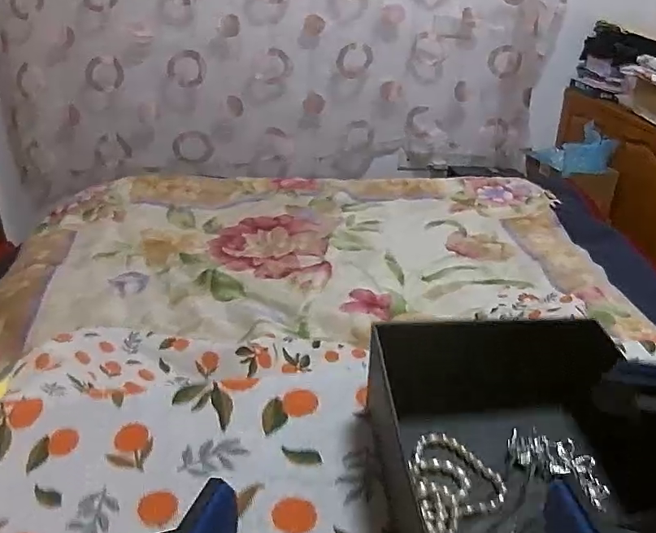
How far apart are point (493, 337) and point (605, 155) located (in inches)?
72.22

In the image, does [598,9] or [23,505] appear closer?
[23,505]

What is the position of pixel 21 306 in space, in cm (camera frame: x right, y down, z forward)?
(-54.2, 4.5, 76.2)

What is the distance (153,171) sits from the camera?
6.412 feet

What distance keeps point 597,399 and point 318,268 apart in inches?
31.38

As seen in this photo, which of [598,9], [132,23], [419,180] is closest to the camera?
[419,180]

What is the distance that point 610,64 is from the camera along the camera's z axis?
1.782 m

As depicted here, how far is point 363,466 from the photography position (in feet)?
0.768

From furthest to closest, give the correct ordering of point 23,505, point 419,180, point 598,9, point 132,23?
point 598,9 > point 132,23 > point 419,180 > point 23,505

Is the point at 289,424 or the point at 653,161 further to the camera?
the point at 653,161

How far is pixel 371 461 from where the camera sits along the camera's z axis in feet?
0.775

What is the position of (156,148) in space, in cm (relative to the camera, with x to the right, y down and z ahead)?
(-69.6, -49.2, 191.5)

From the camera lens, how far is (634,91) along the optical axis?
5.280ft

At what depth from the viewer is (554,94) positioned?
2047 mm

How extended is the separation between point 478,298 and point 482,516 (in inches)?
27.78

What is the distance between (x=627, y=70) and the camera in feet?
5.445

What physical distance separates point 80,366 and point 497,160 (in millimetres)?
1940

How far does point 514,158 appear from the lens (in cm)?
205.6

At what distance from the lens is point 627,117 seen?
165.5cm

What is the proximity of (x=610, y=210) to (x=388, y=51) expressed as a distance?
3.578ft

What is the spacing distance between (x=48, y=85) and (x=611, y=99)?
2.281m

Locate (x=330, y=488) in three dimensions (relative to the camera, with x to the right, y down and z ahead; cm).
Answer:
(-0.1, 10.5, 22.2)
